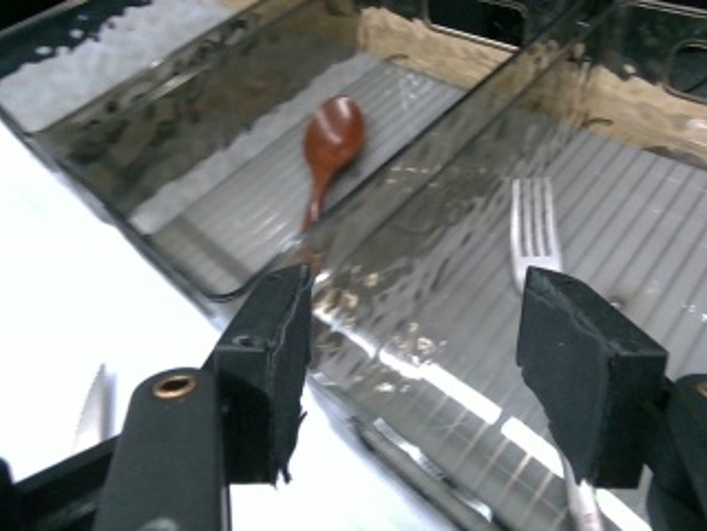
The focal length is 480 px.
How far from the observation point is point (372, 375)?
0.736 ft

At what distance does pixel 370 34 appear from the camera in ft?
1.218

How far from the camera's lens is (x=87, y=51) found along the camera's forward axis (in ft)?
1.315

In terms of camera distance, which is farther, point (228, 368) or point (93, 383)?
point (93, 383)

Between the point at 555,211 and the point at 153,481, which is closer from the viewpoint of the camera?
the point at 153,481

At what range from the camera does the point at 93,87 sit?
0.416 metres

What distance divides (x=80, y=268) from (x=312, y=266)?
19.2cm

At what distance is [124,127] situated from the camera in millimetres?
286

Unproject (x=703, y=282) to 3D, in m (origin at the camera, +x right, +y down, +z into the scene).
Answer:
(0.168, 0.008, 0.224)

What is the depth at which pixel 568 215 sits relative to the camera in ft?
0.853

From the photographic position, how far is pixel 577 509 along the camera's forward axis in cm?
17.4

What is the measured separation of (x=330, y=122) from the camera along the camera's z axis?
1.040ft

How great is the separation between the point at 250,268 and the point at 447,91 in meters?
0.197

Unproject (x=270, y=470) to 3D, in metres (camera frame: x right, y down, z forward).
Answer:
(-0.013, 0.031, 0.073)

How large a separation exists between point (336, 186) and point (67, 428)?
196 millimetres

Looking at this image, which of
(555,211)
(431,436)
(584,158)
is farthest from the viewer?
(584,158)

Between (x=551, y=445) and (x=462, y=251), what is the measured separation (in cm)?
10.2

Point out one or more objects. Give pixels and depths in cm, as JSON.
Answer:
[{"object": "metal fork", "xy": [540, 235], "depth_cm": 24.4}]
